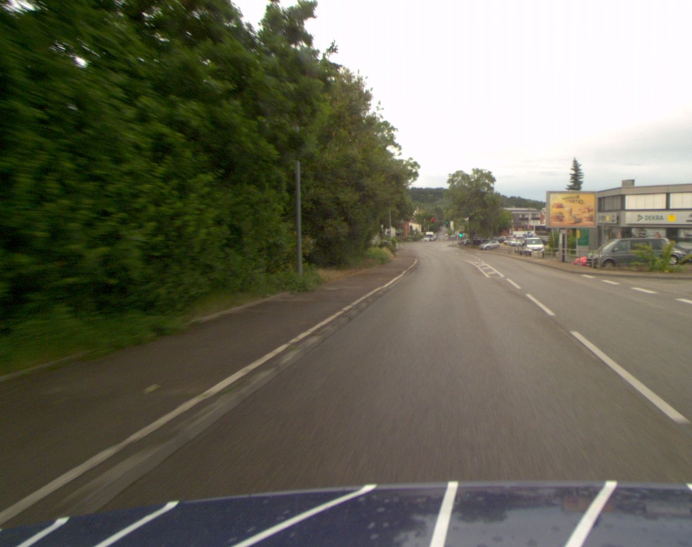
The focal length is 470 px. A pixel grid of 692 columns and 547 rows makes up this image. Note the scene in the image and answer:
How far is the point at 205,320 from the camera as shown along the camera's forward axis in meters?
9.24

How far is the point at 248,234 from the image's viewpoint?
473 inches

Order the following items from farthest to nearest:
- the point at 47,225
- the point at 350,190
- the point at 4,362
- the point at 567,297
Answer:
1. the point at 350,190
2. the point at 567,297
3. the point at 47,225
4. the point at 4,362

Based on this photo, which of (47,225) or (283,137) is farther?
(283,137)

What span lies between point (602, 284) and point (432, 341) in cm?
980

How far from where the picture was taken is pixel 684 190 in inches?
1252

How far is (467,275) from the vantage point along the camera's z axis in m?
20.8

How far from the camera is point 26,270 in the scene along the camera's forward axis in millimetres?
6496

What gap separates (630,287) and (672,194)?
26851mm

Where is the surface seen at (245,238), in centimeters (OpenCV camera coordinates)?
(-213, -85, 1166)

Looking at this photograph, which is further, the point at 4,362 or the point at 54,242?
the point at 54,242

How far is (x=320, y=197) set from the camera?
21.3m

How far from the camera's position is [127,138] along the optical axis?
26.4ft

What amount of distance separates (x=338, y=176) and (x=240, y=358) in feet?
51.7

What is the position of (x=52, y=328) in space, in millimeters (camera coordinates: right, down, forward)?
(-3452, 659, 6844)

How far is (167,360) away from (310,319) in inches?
139

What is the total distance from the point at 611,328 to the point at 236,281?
8404mm

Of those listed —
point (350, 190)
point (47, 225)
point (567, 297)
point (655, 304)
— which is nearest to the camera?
point (47, 225)

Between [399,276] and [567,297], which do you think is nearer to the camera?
[567,297]

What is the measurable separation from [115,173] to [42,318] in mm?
2144

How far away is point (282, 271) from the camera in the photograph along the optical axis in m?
16.0

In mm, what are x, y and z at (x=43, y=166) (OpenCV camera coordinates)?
(-3634, -1376, 6880)

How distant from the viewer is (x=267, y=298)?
13.0m
